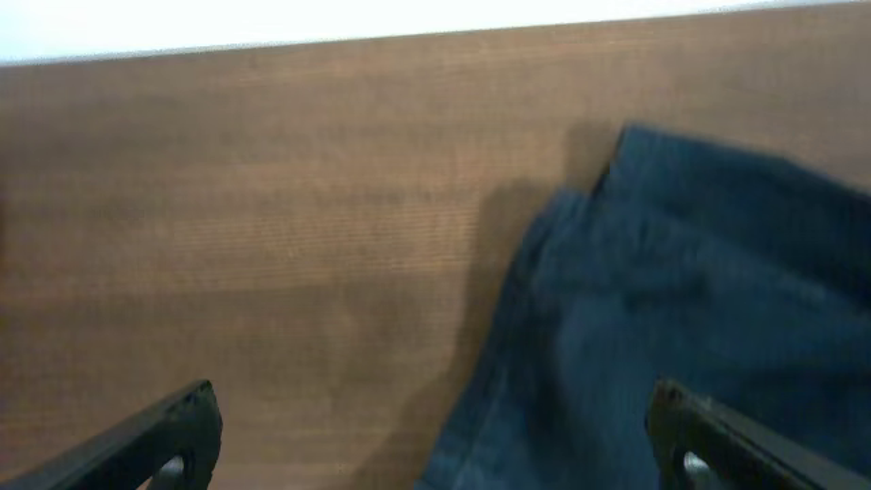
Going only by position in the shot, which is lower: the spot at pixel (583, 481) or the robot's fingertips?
The spot at pixel (583, 481)
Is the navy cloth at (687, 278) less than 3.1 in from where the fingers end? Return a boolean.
False
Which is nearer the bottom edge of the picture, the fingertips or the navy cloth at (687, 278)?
The fingertips
